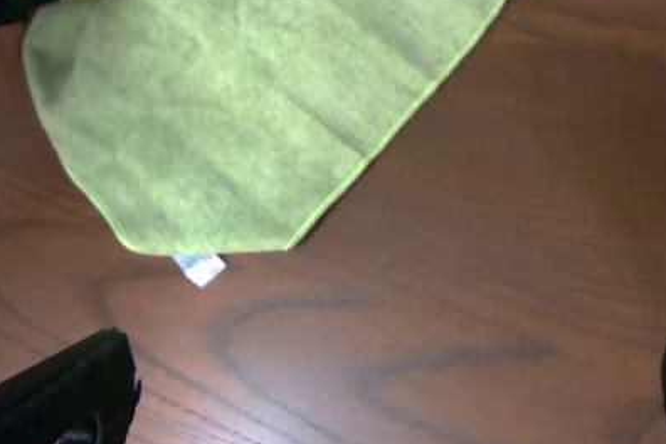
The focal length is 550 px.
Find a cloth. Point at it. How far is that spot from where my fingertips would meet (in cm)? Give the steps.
Where the fingertips would meet: pixel (389, 369), depth ≈ 9.5 cm
Cloth: pixel (232, 73), depth ≈ 37.8 cm
Forward = object depth - fingertip depth = 37.8 - 9.5 = 28.3 cm
Right of the fingertips ≈ -10.9 cm
Down from the fingertips ≈ -10.1 cm
Distance = √(forward² + right² + down²) = √(28.3² + (-10.9)² + (-10.1)²) = 32.0 cm
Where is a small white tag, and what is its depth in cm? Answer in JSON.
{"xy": [202, 266], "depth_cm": 34.9}
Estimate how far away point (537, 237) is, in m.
0.31
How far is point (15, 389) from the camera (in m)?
0.07
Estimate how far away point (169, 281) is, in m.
0.35
